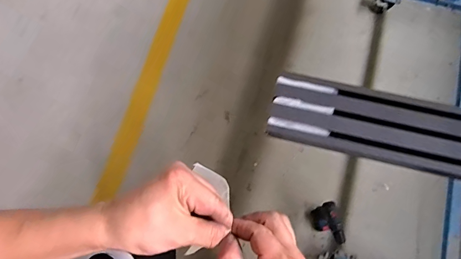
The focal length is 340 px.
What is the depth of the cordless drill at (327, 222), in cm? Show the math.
Endpoints: (327, 201), (341, 244)
Actual span ~ 17.8 cm
Apparent span = sqrt((341 - 327)**2 + (244 - 201)**2) = 45 px
Depth = focal length * actual span / apparent span = 340 * 17.8 / 45 = 134.5 cm
